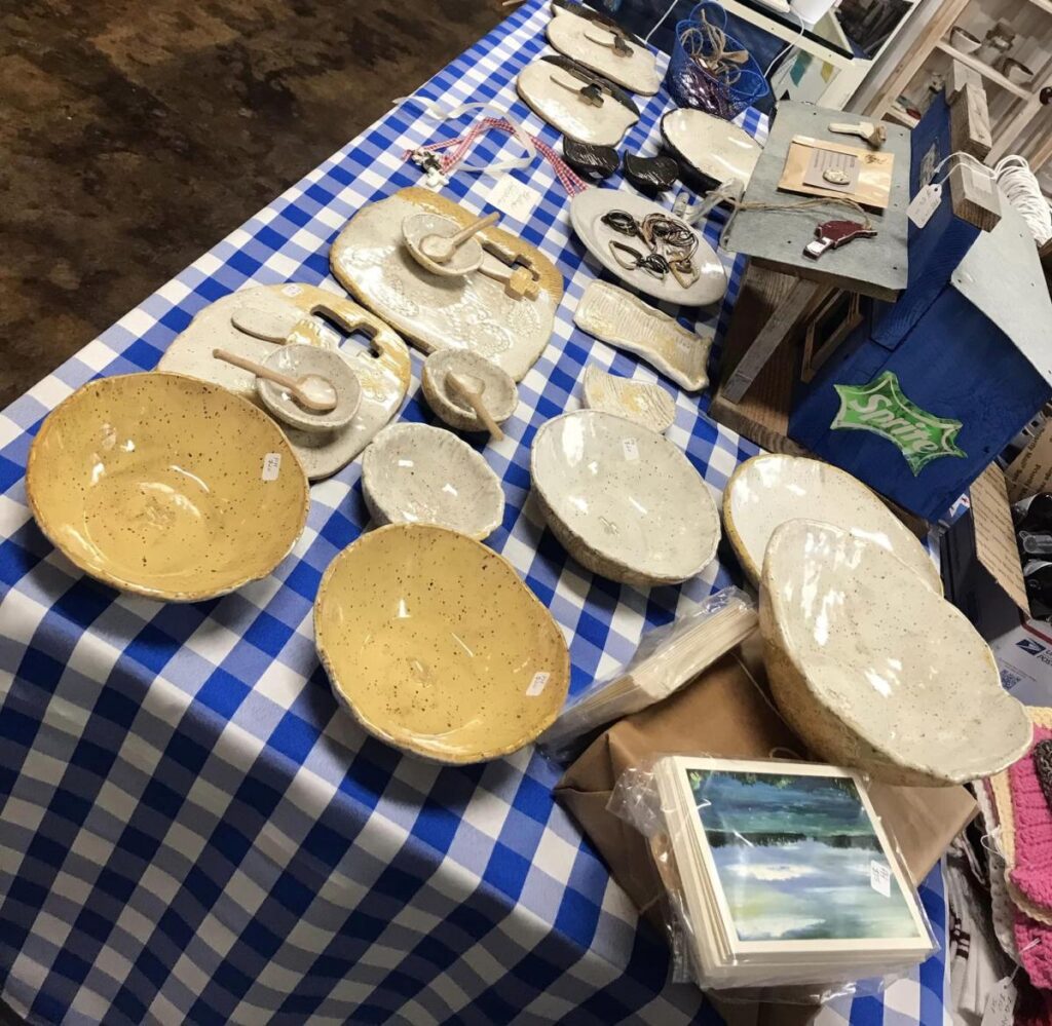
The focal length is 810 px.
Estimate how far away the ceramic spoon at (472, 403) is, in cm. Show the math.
Edge pixels: (446, 373), (503, 438)
Actual size parallel to the image plane ≈ 12.1 cm
Apparent size = √((503 - 446)² + (438 - 373)²) = 86 px
Depth = focal length · actual size / apparent size = 810 · 12.1 / 86 = 114.0 cm
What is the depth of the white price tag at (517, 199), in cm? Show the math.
Edge pixels: (493, 186), (533, 211)
Actual size parallel to the image plane ≈ 9.3 cm
Apparent size = √((533 - 493)² + (211 - 186)²) = 47 px
Depth = focal length · actual size / apparent size = 810 · 9.3 / 47 = 160.3 cm
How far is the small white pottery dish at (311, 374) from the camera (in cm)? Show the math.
Edge pixels: (255, 388), (361, 388)
Actual size parallel to the image plane ≈ 13.6 cm
Apparent size = 361 - 255 = 106 px
Depth = focal length · actual size / apparent size = 810 · 13.6 / 106 = 103.9 cm
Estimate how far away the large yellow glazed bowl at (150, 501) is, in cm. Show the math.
Edge pixels: (24, 487), (309, 487)
Actual size parallel to the image plane ≈ 30.6 cm
Apparent size = 309 - 24 = 285 px
Depth = focal length · actual size / apparent size = 810 · 30.6 / 285 = 87.0 cm
